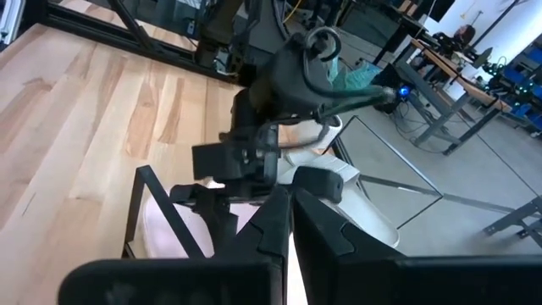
Could you work out the distance between point <384, 189> and point <156, 136>? Answer in centimeters. A rough figure will do. Answer in a sentence. Answer: From point <384, 189> to point <156, 136> it is 224 centimetres.
How far off is point <156, 136> from whoever took this picture? Answer in centimeters. A rough figure will do. Answer in a sentence. Answer: In this image, the depth of point <156, 136> is roughly 51 centimetres.
Which would the camera see as farther away: point <273, 80> or point <25, 191>? Answer in a sentence. Answer: Out of point <273, 80> and point <25, 191>, the one further from the camera is point <25, 191>.
